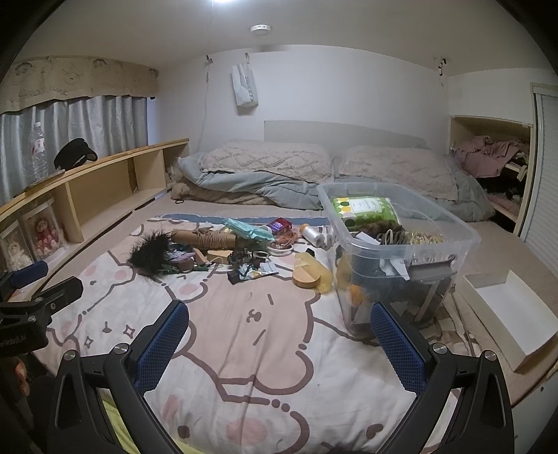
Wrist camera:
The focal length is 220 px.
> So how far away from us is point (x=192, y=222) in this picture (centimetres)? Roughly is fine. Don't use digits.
seventy-seven centimetres
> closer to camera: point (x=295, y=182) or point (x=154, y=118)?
point (x=295, y=182)
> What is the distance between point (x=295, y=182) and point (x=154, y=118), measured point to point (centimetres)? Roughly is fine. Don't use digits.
one hundred twenty-six centimetres
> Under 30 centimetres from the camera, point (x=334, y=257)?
nope
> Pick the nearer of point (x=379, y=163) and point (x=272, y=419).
point (x=272, y=419)
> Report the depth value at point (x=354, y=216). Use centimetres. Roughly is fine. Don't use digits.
forty-nine centimetres
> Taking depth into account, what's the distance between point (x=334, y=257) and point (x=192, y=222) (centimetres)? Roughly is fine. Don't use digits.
fifty-five centimetres
